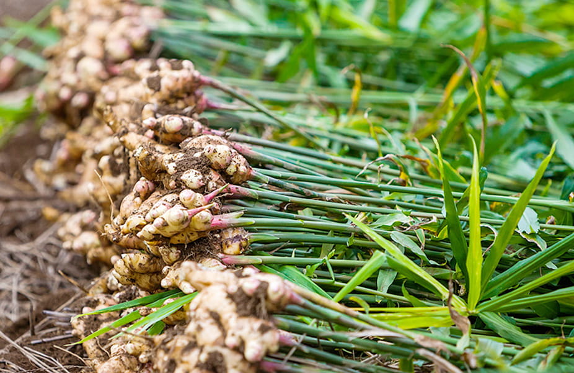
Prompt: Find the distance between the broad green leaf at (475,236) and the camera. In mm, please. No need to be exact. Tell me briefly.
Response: Roughly 867 millimeters.

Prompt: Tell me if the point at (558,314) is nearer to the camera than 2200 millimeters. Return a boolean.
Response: True

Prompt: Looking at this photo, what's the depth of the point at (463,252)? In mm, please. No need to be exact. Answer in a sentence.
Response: It's roughly 895 millimeters from the lens.

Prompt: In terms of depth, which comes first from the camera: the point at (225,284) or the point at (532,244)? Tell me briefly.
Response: the point at (225,284)

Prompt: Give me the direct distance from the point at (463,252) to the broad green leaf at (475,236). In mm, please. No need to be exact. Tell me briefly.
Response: Approximately 36 millimeters.

